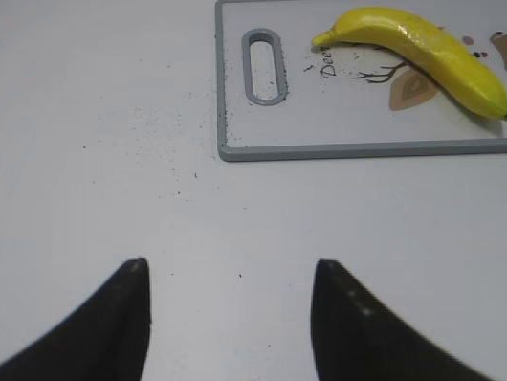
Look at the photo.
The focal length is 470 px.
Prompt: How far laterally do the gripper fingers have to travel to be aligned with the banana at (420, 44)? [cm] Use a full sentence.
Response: In the left-right direction, the banana at (420, 44) is displaced from the claw by 17.8 centimeters right.

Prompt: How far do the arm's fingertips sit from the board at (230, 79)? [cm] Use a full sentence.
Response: The Euclidean distance from the gripper fingertips to the board at (230, 79) is 37.0 centimeters.

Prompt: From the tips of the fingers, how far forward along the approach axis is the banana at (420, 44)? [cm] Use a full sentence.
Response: Along the gripper's pointing direction, the banana at (420, 44) lies ahead of the fingertips by 35.0 centimeters.

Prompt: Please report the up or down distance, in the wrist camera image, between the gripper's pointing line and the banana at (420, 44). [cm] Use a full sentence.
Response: The TCP, moving up or down in the tool frame to center on the banana at (420, 44), needs to go 2.8 centimeters up.

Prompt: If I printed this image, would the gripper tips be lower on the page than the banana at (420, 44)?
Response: Yes.

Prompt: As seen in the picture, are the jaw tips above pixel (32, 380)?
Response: Yes.

